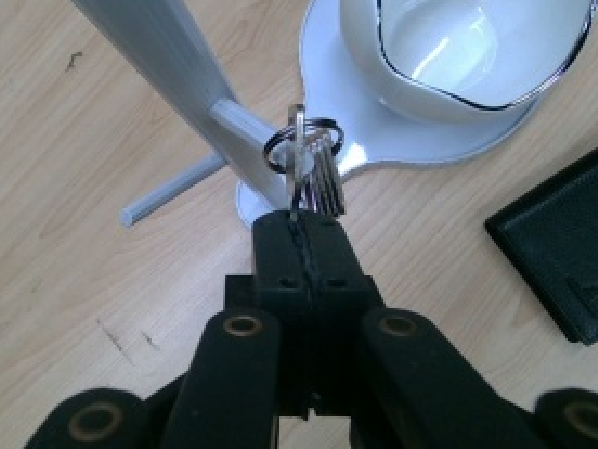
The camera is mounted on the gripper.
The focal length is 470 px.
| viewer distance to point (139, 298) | 0.334 meters |
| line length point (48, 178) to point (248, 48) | 0.184 meters |
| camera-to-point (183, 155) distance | 0.344 meters |
